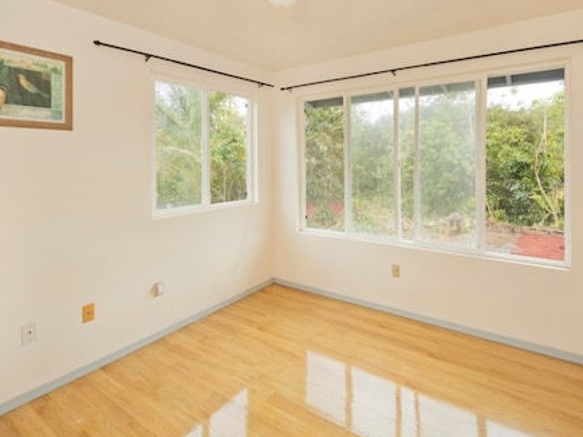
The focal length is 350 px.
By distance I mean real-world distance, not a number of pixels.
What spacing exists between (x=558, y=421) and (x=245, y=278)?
2711mm

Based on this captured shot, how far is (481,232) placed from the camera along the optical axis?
2866 mm

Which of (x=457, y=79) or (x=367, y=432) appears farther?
(x=457, y=79)

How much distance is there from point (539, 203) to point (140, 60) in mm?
3195

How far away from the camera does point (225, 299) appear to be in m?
3.59

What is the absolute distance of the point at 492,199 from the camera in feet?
9.23

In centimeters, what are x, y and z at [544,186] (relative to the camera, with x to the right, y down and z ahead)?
(187, -24, 260)

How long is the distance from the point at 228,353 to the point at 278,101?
2.64 m

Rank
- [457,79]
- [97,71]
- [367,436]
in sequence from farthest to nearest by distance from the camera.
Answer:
[457,79] > [97,71] > [367,436]

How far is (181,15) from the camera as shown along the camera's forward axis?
2369mm

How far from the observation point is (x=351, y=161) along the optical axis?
11.8 feet

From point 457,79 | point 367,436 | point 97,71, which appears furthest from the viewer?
point 457,79

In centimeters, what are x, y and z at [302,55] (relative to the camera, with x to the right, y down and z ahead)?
(11, -158, 332)

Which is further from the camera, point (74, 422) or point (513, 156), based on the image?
point (513, 156)

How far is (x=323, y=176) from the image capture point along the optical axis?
3795mm

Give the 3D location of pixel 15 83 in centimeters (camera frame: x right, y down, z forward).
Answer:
(-161, -79, 203)

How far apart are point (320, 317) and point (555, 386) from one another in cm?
174

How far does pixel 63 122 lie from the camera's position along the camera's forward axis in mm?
2251

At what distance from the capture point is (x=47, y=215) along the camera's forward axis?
223 cm

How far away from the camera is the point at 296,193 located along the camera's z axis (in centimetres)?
390

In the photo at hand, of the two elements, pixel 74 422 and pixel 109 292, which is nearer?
pixel 74 422

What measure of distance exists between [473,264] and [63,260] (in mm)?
2995

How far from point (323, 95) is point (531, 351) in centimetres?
285
